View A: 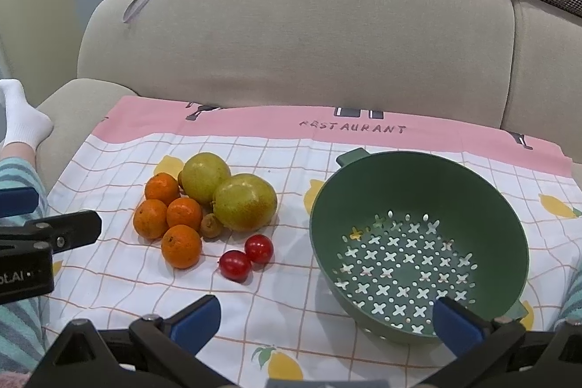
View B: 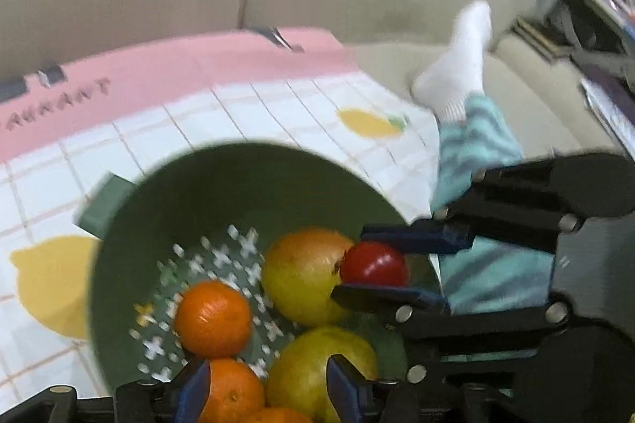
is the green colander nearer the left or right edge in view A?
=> Right.
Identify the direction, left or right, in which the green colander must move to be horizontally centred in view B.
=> Right.
